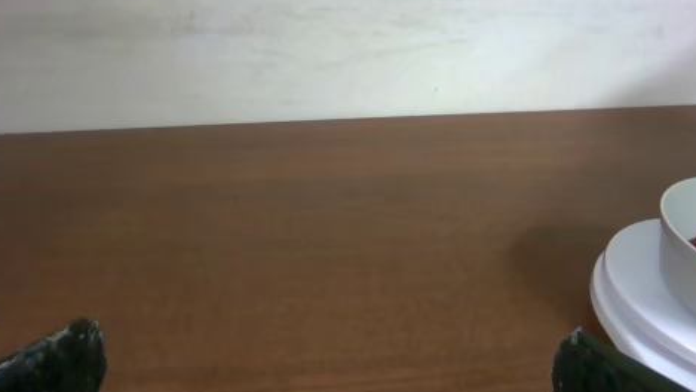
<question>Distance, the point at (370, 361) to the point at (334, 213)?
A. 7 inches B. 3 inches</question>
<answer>A</answer>
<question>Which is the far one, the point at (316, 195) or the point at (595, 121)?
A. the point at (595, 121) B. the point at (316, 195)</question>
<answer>A</answer>
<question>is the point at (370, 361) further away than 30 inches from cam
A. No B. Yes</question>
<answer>A</answer>
